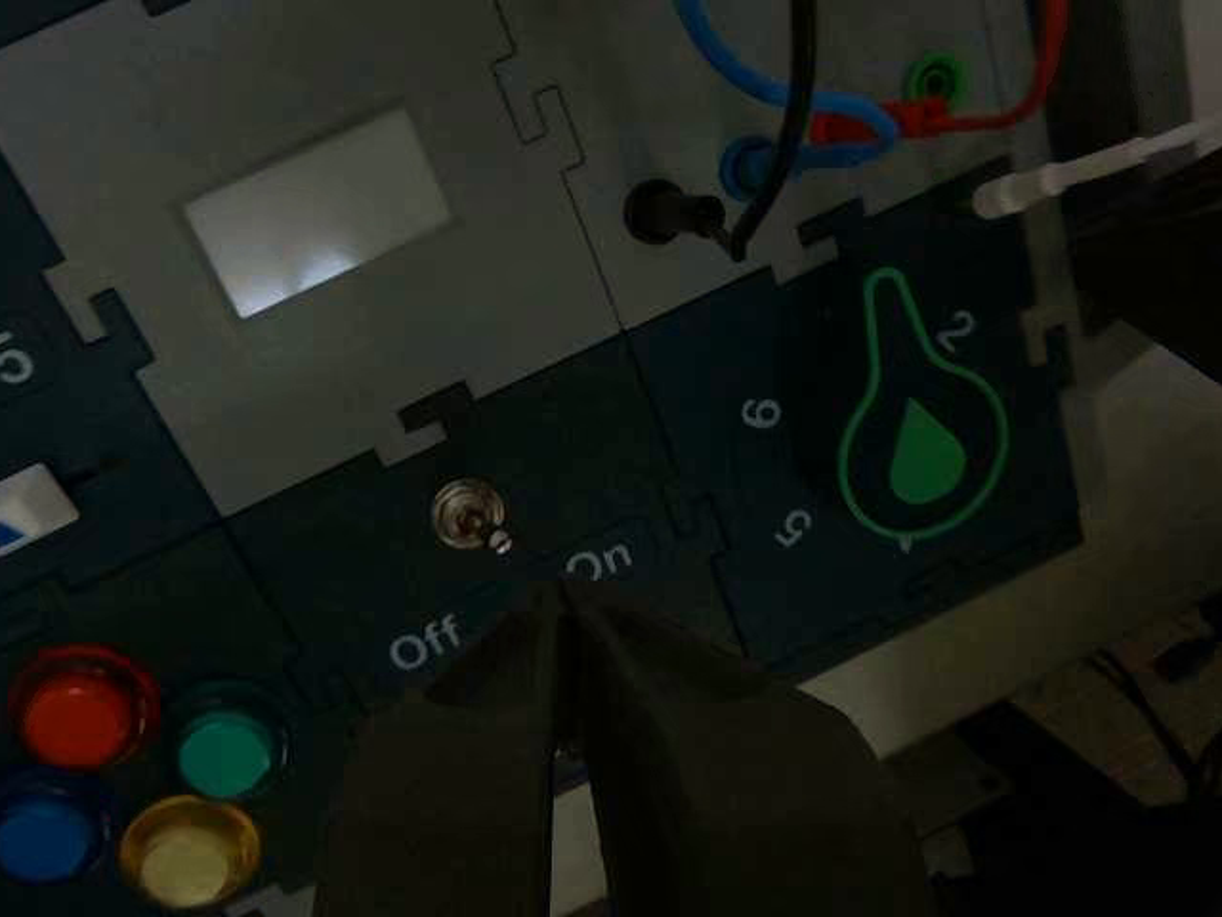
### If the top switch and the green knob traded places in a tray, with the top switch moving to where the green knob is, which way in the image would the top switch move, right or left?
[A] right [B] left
A

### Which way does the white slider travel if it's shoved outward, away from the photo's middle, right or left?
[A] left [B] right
A

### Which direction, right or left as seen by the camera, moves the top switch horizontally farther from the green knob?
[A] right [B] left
B

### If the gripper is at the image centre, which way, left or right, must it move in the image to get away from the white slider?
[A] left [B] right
B

